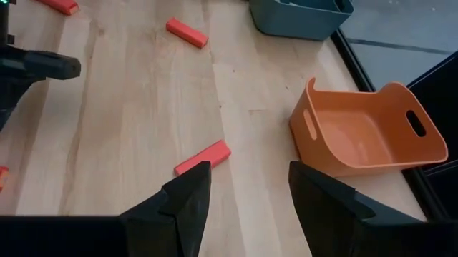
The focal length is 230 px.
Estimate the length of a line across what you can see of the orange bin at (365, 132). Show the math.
Physical size: about 21.2 cm
Edge pixels: (291, 130), (429, 119)
Size in pixels = sqrt((429 - 291)^2 + (130 - 119)^2) = 138 px
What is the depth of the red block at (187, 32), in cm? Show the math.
Physical size: about 7.8 cm
Edge pixels: (167, 22), (206, 43)
Size in pixels = sqrt((206 - 167)^2 + (43 - 22)^2) = 44 px
Depth = focal length * physical size / size in pixels = 230 * 7.8 / 44 = 40.8 cm
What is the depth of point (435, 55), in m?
2.430
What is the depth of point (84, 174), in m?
0.266
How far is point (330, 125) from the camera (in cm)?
39.9
